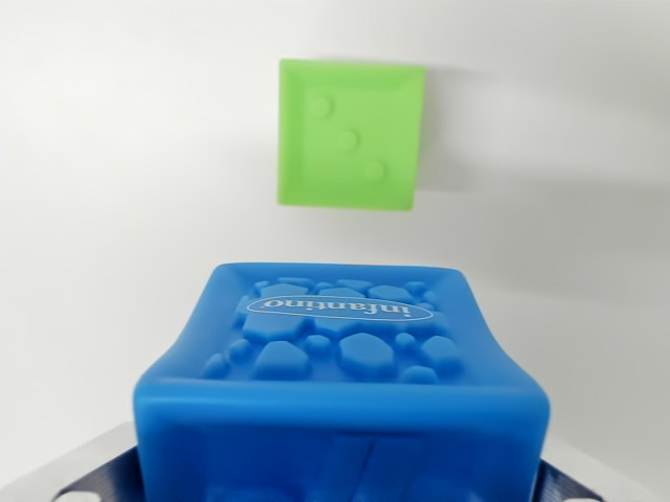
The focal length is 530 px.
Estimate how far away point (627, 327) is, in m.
0.277
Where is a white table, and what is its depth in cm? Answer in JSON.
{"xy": [105, 157], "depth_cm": 25.4}
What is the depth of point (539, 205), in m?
0.259
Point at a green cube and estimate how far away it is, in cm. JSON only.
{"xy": [350, 135], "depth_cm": 20.3}
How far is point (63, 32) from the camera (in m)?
0.238
